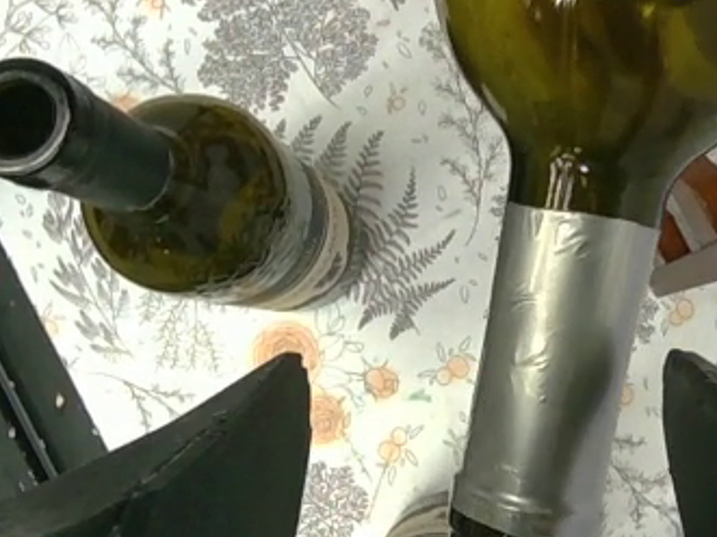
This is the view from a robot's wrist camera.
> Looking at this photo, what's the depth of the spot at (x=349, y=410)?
0.487 m or so.
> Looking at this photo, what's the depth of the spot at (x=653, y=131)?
0.131 m or so.
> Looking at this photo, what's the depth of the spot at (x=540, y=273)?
0.141 m or so.
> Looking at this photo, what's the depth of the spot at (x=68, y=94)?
0.213 m or so.
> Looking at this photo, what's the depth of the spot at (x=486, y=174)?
0.486 m or so.
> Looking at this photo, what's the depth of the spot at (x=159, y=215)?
0.283 m or so.
